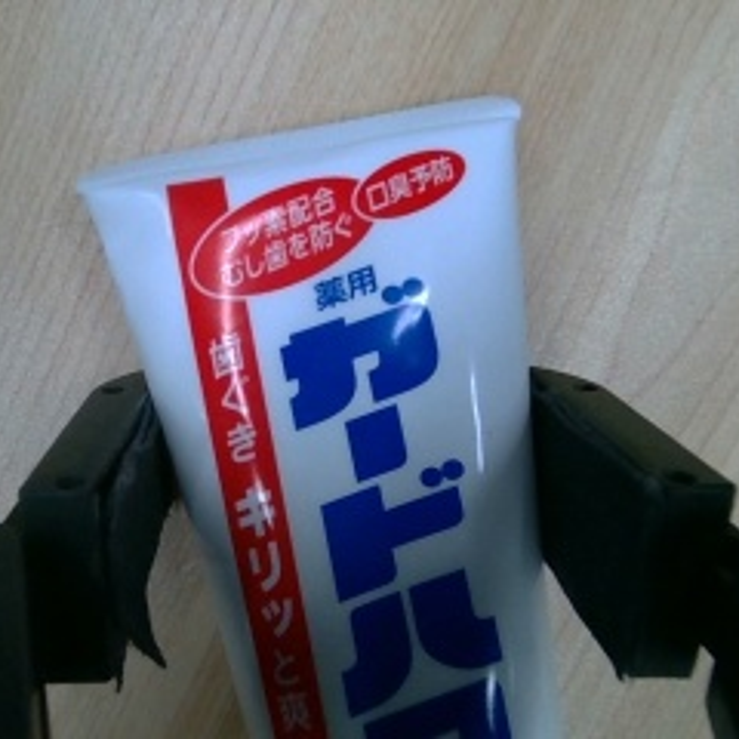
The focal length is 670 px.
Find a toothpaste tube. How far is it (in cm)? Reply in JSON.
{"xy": [312, 247], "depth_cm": 8.5}
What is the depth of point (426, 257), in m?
0.085
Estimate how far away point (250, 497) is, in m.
0.074
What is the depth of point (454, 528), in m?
0.075
